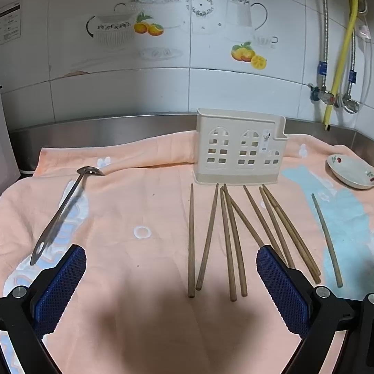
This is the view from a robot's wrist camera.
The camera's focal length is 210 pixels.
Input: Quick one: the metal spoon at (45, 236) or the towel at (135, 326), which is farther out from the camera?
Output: metal spoon
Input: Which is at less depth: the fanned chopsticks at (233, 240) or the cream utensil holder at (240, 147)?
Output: fanned chopsticks
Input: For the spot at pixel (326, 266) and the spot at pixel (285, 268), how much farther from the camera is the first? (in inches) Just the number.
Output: 6.8
